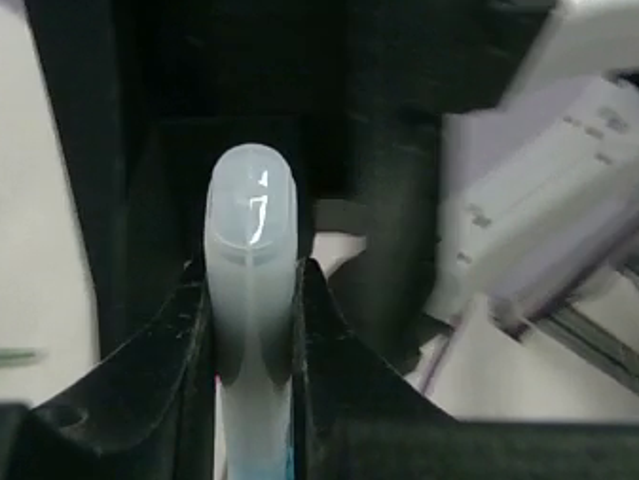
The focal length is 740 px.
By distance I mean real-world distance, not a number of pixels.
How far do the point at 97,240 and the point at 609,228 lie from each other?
746 mm

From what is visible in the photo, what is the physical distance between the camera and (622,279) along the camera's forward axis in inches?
51.11

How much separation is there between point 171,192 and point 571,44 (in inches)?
8.50

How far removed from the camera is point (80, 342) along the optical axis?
511 mm

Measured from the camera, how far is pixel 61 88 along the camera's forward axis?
0.16 m

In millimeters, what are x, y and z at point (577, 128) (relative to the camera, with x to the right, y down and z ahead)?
(168, -73, 483)

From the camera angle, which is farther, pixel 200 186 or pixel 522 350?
pixel 522 350

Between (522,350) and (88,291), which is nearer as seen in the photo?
(88,291)

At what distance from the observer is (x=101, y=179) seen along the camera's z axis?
0.546 feet

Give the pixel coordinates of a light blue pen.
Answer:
[249, 332]

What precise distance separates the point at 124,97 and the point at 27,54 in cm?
58.9

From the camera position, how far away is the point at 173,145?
18.1 centimetres

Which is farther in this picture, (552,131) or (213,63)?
(552,131)

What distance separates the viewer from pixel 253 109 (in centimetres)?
18.1

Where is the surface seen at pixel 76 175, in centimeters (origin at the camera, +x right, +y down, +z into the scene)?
(-5.6, -1.5, 16.7)

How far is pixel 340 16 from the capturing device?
0.17 meters

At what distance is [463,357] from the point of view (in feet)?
2.65

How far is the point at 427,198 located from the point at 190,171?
6.1 centimetres
